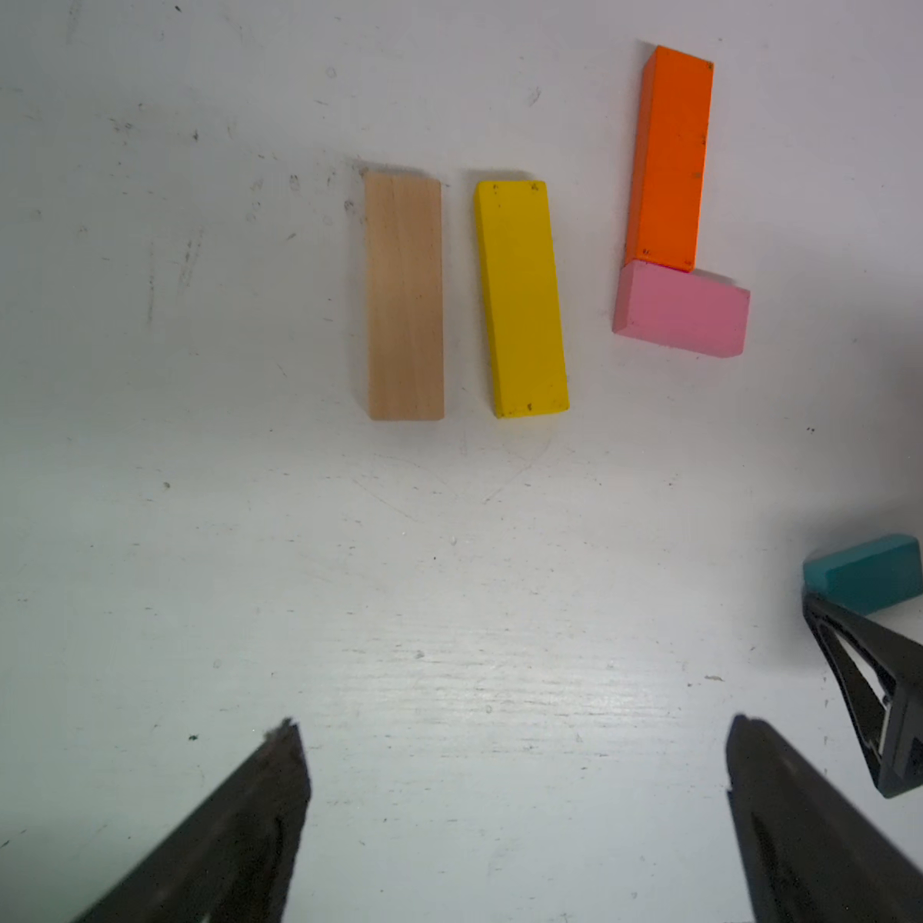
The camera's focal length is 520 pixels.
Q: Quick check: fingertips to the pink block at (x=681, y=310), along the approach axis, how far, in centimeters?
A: 16.6
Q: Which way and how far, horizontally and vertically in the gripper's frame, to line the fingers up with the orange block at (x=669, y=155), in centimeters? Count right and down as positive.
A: +6.1, -9.5
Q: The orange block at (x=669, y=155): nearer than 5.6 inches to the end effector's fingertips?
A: Nope
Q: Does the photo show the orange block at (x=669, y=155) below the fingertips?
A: Nope
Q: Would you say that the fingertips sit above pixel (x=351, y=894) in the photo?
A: Yep
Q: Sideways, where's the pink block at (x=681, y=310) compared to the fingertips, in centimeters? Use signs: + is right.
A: +6.7
